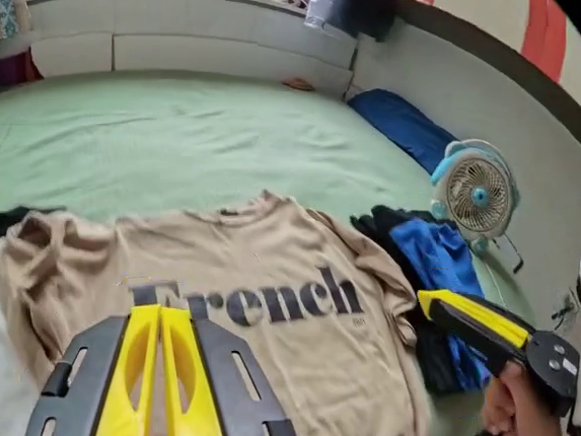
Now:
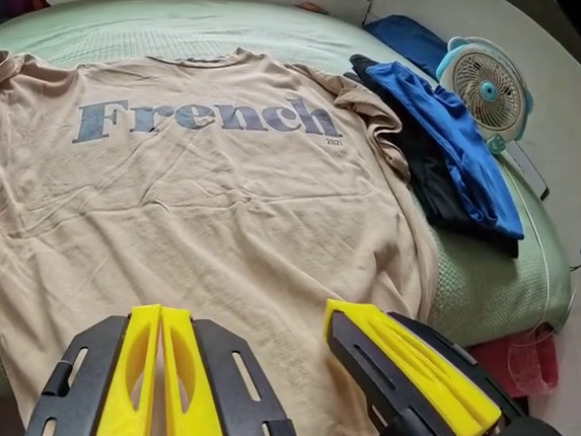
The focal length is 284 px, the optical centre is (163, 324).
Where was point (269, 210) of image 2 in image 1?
[315, 425]
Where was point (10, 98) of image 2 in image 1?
[60, 290]
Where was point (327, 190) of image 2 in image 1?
[355, 387]
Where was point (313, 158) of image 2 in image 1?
[344, 348]
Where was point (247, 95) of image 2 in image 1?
[285, 268]
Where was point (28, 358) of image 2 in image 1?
out of view
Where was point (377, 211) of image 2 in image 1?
[391, 401]
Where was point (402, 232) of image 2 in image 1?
[407, 413]
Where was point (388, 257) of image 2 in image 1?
out of view
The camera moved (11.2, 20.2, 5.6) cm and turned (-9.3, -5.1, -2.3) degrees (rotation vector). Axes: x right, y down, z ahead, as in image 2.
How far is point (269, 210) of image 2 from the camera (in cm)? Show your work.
Match in image 1: (315, 425)
Lens distortion: too large to triangulate
Depth ≈ 26.6 cm
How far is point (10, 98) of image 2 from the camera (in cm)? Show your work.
Match in image 1: (60, 290)
Lens distortion: too large to triangulate
Depth ≈ 27.9 cm
